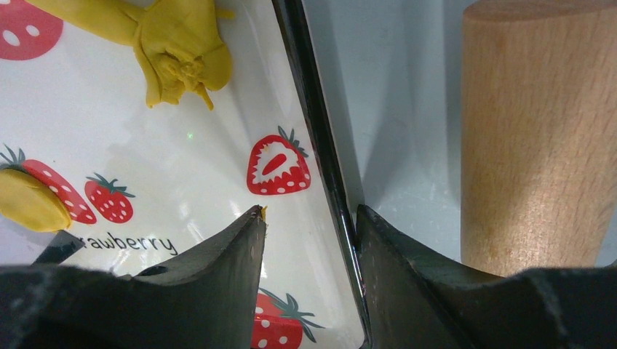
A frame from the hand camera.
quick check: the tan wooden roller left or right of the tool tip Right
whats the distance gripper tips -> the small round yellow dumpling wrapper at (33, 207)
(in mm) 183 millimetres
